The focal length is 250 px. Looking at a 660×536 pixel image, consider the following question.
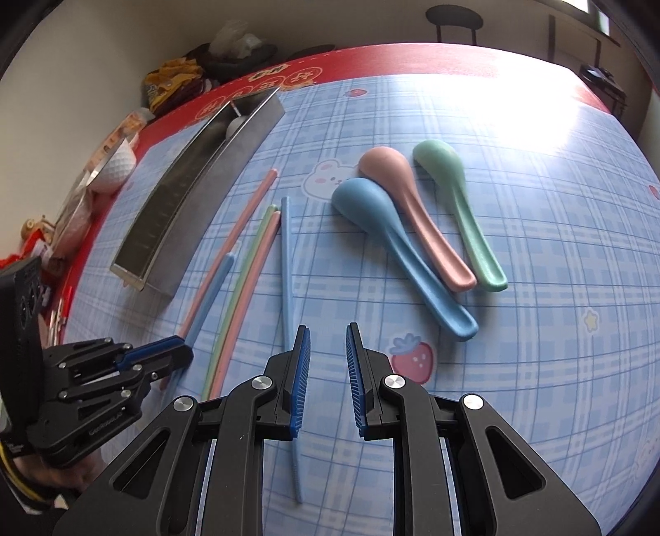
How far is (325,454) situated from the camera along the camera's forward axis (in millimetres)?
122

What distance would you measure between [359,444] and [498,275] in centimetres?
12.4

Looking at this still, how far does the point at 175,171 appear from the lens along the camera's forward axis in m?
0.253

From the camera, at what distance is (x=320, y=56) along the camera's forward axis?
39.0 centimetres

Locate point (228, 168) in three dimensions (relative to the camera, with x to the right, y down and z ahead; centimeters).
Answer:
(-9.9, -10.8, 23.3)

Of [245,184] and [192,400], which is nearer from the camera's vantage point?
[192,400]

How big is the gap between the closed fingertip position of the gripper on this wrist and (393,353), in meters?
0.040

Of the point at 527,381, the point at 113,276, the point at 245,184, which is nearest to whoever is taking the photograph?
the point at 527,381

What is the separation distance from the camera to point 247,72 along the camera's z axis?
808mm

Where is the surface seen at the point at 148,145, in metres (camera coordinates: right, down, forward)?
(-0.446, -0.324, 0.469)

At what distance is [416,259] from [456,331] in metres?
0.052

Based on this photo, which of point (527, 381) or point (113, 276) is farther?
point (113, 276)

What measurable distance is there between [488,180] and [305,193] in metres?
0.154

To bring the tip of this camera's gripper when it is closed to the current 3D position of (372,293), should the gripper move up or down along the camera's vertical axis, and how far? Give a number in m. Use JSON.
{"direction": "up", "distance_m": 0.024}

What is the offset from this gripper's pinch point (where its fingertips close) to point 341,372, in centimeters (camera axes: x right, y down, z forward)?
(0.8, 2.1, 1.2)

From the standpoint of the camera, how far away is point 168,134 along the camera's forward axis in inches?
17.34

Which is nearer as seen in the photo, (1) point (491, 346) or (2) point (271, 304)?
(1) point (491, 346)

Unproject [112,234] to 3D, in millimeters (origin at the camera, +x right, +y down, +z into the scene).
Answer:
(-368, -68, 324)

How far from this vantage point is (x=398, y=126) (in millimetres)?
217

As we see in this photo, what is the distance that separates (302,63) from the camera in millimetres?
393

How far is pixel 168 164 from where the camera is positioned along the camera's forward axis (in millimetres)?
348

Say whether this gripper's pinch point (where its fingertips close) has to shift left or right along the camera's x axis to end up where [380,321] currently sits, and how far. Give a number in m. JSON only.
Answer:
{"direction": "right", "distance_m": 0.032}

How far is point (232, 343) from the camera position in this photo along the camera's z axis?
16.7cm

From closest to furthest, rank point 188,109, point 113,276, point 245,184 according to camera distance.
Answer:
point 245,184 < point 113,276 < point 188,109

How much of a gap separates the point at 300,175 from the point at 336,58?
0.354m

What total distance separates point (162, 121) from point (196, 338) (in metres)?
0.722

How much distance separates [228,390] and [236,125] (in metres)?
0.309
